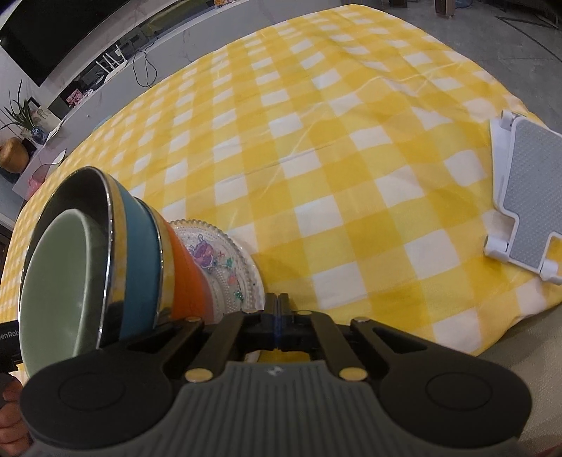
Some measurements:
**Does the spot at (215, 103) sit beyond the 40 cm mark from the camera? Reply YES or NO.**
NO.

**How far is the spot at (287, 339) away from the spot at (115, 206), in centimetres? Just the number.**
8

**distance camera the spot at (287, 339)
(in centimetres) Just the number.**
9

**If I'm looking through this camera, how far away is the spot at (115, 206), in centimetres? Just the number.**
8

